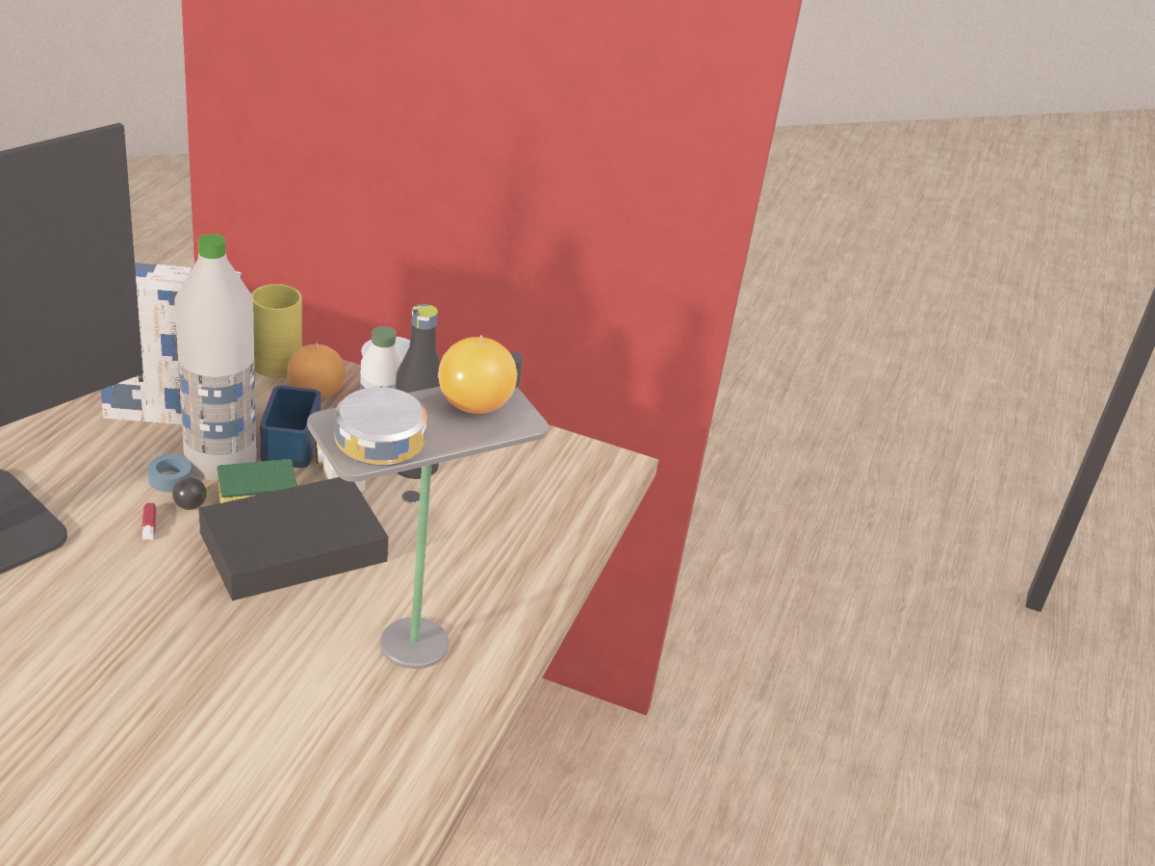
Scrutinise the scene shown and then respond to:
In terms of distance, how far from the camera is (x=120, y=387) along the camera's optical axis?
175.9 cm

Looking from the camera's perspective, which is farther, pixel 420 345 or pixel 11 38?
pixel 11 38

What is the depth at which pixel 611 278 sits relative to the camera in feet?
6.810

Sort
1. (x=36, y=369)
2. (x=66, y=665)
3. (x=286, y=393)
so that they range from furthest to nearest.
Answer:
(x=286, y=393) → (x=36, y=369) → (x=66, y=665)

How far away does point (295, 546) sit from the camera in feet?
5.171

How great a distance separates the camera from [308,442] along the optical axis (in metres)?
1.737

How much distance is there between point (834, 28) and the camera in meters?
4.658

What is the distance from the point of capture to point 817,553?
296.8 centimetres

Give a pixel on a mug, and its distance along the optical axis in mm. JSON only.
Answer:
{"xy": [275, 328], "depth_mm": 1857}

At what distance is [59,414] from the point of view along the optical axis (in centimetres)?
178.3

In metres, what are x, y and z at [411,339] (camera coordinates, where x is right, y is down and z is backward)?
(-0.199, -0.112, -1.666)

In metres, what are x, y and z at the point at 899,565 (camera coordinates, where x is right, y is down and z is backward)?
(0.686, 0.282, -2.969)

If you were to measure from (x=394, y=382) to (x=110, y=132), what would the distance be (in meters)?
0.470

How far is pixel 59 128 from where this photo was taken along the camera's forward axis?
394.3 centimetres

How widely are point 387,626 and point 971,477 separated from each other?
6.777 feet

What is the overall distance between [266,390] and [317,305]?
451 millimetres

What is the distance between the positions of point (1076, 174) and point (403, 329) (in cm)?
329.0

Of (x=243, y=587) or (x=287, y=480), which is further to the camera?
(x=287, y=480)
